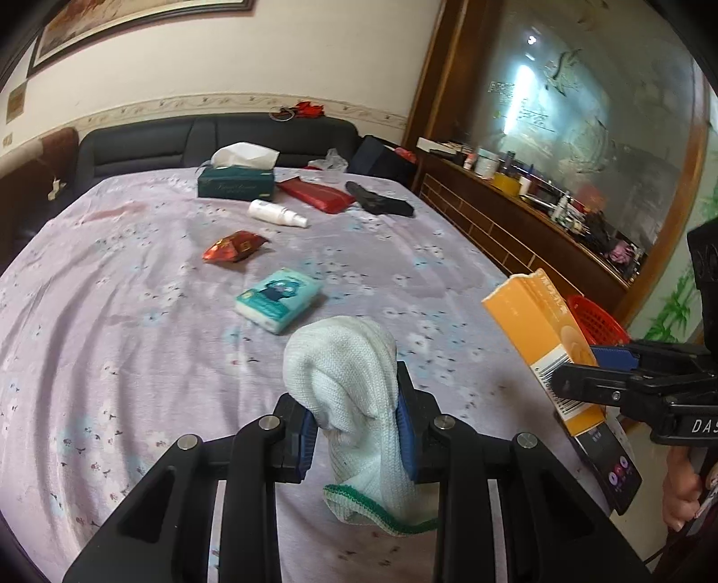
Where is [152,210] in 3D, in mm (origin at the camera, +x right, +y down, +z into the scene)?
(-356, -154, 363)

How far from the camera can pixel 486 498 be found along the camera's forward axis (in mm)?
46

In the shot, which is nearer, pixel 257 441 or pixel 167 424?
pixel 257 441

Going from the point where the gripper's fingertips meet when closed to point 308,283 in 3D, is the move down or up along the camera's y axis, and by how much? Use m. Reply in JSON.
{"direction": "up", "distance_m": 0.050}

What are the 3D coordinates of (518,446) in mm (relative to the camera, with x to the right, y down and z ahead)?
(46, 43, 61)

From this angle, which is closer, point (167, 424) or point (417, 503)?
point (417, 503)

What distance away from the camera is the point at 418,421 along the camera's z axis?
0.079m

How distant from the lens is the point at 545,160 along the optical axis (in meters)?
0.765

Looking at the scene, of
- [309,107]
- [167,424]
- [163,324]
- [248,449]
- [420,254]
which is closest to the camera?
[248,449]

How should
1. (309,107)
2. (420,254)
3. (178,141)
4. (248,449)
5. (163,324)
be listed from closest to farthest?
(248,449), (163,324), (420,254), (178,141), (309,107)

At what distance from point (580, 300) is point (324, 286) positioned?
1.535ft

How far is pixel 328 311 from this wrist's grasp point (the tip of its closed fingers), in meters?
0.152

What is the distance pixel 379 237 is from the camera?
445mm

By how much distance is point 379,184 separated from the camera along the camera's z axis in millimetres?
702

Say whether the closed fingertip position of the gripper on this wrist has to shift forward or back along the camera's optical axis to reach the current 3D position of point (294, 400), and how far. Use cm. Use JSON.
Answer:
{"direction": "back", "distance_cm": 4.2}

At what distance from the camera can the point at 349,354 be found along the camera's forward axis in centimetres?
9.3

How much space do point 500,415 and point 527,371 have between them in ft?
0.286

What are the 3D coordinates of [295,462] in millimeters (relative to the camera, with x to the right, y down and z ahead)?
(-17, 46, 66)

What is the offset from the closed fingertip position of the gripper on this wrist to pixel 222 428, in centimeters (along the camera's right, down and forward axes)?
(-9.2, 5.4, 2.7)

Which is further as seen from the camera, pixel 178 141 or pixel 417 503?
pixel 178 141

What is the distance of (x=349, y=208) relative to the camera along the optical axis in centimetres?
50.9

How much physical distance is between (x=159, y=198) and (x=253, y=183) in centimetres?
19.4

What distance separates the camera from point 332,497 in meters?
0.087

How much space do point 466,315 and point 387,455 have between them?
27.2cm

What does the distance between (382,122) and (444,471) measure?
77.11 inches

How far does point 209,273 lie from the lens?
0.919 feet
